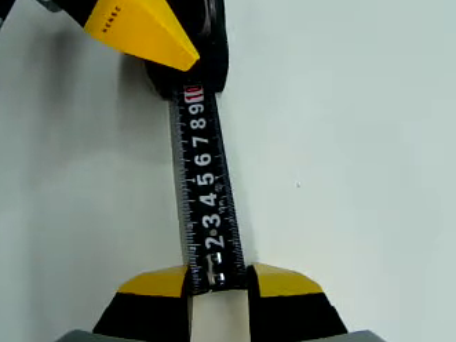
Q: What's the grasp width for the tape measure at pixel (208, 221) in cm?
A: ~2 cm.
